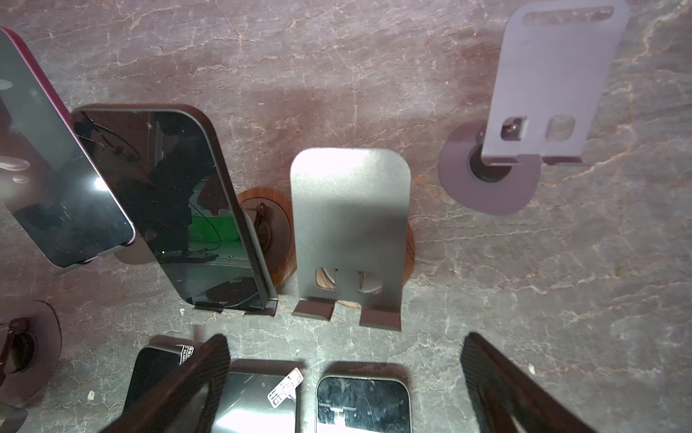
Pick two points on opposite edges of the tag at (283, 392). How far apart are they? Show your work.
True size ≈ 3.1 cm
Edges: (272, 405), (301, 375)
Size in pixels = √((301 − 272)² + (405 − 375)²) = 42 px
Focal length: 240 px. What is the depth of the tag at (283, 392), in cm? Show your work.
Depth = focal length × true size / size in pixels = 240 × 3.1 / 42 = 17.7 cm
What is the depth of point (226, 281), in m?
0.175
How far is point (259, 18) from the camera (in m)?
0.302
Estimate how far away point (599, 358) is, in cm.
17.5
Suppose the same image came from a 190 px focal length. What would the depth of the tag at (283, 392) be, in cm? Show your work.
Depth = focal length × true size / size in pixels = 190 × 3.1 / 42 = 14.0 cm
